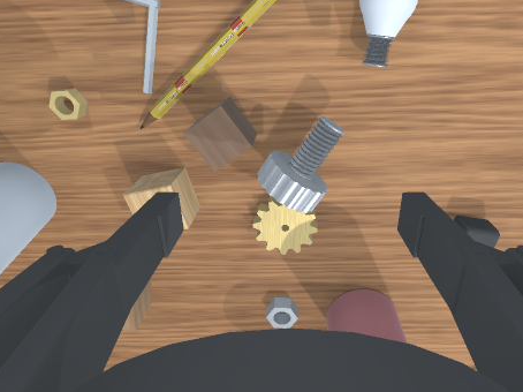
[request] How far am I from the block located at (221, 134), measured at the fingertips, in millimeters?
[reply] Around 88 millimeters, I'd say.
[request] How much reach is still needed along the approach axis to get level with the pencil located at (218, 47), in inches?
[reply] Close to 3.7 inches.
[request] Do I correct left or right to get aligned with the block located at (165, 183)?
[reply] From what I can see, left.
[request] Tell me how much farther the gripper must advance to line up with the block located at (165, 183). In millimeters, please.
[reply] Looks like 78 millimeters.
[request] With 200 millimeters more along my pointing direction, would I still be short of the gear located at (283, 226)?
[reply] No.
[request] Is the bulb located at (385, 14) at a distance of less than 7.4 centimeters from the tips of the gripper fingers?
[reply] No.
